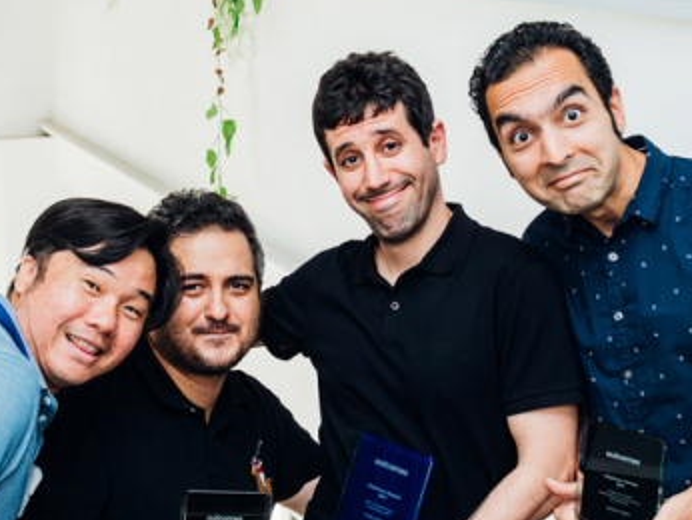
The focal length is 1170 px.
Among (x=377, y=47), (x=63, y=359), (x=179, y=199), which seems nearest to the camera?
(x=63, y=359)

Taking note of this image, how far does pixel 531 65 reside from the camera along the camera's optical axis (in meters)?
1.83

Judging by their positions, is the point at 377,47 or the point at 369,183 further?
the point at 377,47

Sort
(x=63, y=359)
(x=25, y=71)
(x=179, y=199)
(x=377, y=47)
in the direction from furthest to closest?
1. (x=25, y=71)
2. (x=377, y=47)
3. (x=179, y=199)
4. (x=63, y=359)

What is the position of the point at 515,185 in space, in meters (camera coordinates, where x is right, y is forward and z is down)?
(0.47, 3.30, -0.21)

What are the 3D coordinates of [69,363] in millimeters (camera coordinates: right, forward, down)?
(-418, 1750, 155)

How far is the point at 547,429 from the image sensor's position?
5.95ft

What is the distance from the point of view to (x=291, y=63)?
14.9ft

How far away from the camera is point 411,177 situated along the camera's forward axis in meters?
1.96

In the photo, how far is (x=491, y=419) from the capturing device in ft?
6.13

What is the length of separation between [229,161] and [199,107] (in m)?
0.35

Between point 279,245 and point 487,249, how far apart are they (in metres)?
2.98

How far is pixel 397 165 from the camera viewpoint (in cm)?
196

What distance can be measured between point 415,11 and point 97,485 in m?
2.26

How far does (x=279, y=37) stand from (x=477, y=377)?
3.01 m

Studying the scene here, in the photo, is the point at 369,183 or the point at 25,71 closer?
the point at 369,183

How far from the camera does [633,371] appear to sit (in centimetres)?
178

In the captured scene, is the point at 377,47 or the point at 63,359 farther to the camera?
the point at 377,47

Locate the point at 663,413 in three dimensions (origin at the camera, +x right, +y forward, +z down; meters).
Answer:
(0.47, 1.76, 0.23)

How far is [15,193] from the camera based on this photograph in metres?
7.63

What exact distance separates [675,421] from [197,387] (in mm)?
797

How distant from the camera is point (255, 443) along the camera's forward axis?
2109mm

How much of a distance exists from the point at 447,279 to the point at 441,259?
0.04 metres
